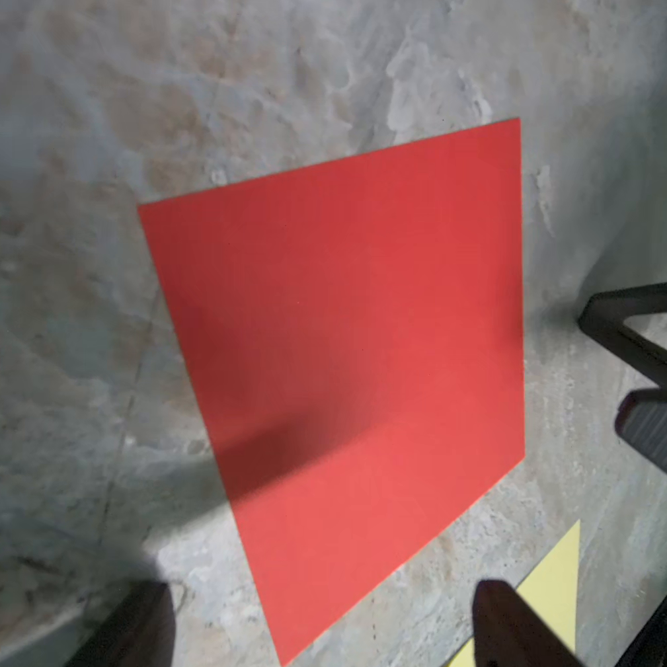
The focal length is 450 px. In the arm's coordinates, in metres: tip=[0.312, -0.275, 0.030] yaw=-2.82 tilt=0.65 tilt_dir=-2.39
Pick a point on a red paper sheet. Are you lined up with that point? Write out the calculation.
Red paper sheet: at (340, 273)
Where the gripper would land if lowered straight down: (268, 543)
Gap right in the image: about 0.021 m
Gap up in the image: about 0.064 m
Image right, in the arm's axes = (cos(yaw), sin(yaw)) = (cos(-2.82), sin(-2.82)) = (-0.949, -0.316)
Image up, in the arm's axes = (-sin(yaw), cos(yaw)) = (0.316, -0.949)
Move = gap right * image right + gap up * image up = 0.021 * (-0.949, -0.316) + 0.064 * (0.316, -0.949) = (0.000, -0.067) m
New position = tip + move = (0.312, -0.275) + (0.000, -0.067) = (0.312, -0.342) m
Length of the move = sqrt(0.000^2 + (-0.067)^2) = 0.067 m
Lined up (within 0.02 m)? 0.067 >= 0.02, so no
